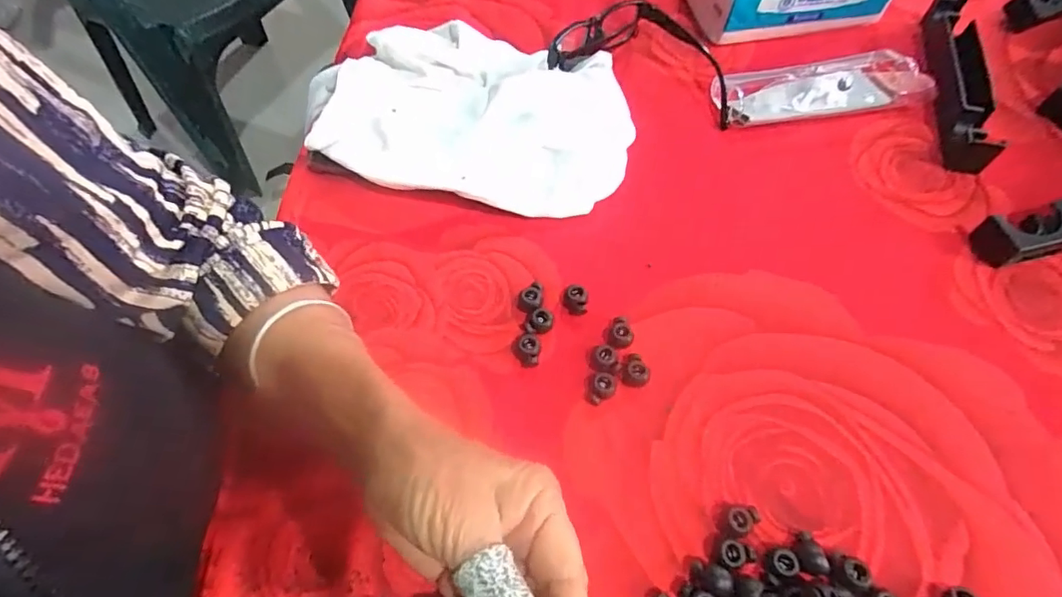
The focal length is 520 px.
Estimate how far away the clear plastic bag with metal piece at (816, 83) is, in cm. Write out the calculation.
Opposite edges: (728, 107), (927, 75)
Actual span ≈ 16.1 cm
Span in the image = sqrt((927 - 728)^2 + (107 - 75)^2) = 202 px
Distance from the camera = focal length * actual span / span in the image = 520 * 16.1 / 202 = 41.4 cm
